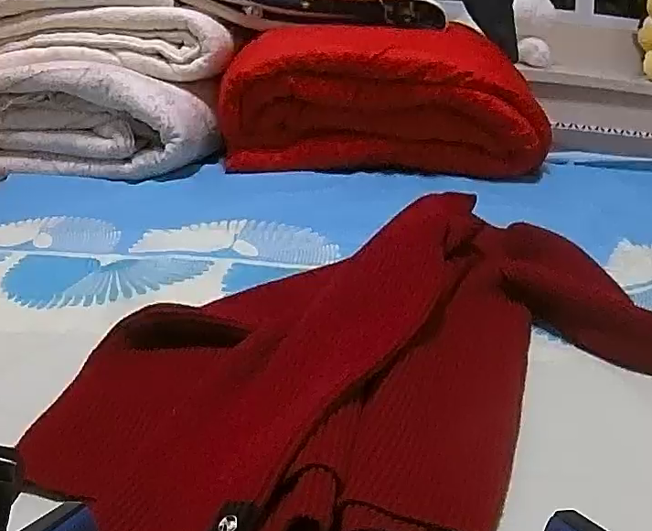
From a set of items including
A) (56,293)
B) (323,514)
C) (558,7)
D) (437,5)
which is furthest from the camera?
(558,7)

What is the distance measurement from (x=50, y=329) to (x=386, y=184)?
0.610 m

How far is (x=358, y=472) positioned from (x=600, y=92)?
136.6 centimetres

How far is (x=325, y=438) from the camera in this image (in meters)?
0.410

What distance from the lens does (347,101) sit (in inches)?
42.96

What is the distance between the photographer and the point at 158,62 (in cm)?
114.2

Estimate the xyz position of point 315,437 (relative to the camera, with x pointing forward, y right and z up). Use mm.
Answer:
(412, -6, -105)

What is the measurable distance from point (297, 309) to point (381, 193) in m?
0.478

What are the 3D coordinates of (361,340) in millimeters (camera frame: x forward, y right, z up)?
(513, 27, -56)

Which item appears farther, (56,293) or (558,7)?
(558,7)

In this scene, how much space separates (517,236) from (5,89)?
37.58 inches

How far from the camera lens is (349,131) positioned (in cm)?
112.9

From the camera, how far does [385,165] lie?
1172mm

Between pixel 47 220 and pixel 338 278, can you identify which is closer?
pixel 338 278

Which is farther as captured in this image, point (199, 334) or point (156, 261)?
point (156, 261)

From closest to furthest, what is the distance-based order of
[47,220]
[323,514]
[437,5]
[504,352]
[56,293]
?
[323,514], [504,352], [56,293], [47,220], [437,5]

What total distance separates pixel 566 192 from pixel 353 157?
35.6 cm

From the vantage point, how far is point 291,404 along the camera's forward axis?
1.455 feet

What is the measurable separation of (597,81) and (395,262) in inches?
42.49

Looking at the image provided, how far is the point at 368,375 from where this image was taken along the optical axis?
474 millimetres

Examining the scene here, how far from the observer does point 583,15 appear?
219.0cm

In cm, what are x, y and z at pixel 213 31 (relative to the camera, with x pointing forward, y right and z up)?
(114.5, -19.4, 41.4)

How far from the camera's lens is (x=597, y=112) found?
149.6cm
